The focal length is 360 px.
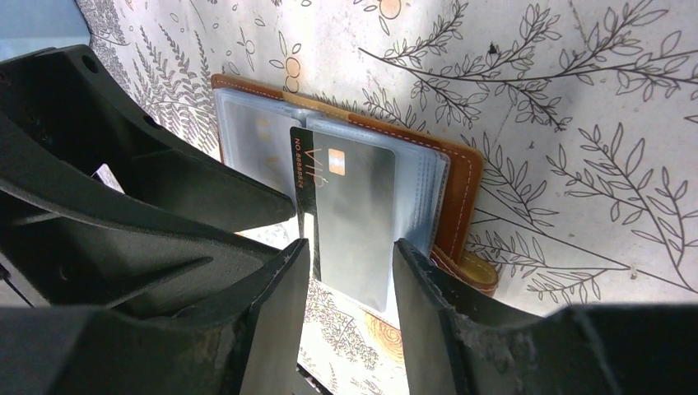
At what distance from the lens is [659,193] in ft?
0.31

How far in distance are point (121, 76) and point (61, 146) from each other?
7.42 inches

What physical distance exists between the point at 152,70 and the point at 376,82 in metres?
0.20

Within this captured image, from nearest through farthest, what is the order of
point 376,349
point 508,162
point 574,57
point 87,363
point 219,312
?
point 87,363 < point 219,312 < point 574,57 < point 508,162 < point 376,349

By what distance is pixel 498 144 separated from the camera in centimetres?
11.7

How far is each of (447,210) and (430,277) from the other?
0.142ft

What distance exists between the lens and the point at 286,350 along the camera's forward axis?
0.325 feet

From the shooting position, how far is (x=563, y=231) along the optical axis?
0.11 metres

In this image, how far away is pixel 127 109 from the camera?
0.523 ft

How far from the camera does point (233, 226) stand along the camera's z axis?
18.9 centimetres

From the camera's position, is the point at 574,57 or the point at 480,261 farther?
the point at 480,261

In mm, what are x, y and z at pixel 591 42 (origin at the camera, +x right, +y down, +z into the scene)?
(62, -41, 91)

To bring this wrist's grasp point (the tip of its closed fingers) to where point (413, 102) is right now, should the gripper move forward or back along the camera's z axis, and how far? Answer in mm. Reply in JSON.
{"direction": "back", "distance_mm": 18}

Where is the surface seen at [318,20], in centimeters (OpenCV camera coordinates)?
(-1.4, -7.4, 14.5)

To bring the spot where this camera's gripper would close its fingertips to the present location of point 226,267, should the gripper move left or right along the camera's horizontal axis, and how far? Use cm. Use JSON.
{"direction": "left", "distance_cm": 4.9}

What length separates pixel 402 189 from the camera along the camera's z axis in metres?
0.14

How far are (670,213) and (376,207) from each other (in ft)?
0.31

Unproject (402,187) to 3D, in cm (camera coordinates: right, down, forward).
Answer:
(1.9, -0.6, 13.7)

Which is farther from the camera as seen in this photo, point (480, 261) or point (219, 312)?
point (480, 261)

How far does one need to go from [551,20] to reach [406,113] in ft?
0.18

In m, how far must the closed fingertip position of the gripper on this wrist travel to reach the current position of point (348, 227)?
0.02

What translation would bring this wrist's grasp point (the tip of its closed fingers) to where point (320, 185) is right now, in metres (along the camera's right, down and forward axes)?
(-0.014, -0.026, 0.015)

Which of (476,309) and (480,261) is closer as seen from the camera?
(476,309)

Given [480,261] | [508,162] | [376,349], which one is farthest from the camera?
[376,349]

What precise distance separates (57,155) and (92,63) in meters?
0.04

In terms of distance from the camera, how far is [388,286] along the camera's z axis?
0.544ft

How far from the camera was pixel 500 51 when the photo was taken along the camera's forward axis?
4.17 inches
